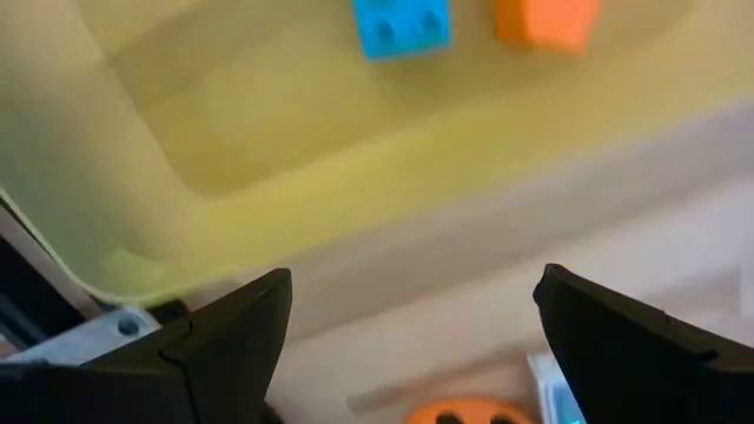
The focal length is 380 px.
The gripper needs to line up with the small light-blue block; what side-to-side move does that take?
Left 0.2 cm
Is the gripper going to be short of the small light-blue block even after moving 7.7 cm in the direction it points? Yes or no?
No
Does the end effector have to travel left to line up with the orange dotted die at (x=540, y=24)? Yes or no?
No
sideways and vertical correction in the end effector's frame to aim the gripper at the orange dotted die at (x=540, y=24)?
Right 4.2 cm / up 7.2 cm
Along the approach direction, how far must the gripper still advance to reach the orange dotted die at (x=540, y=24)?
About 4.2 cm
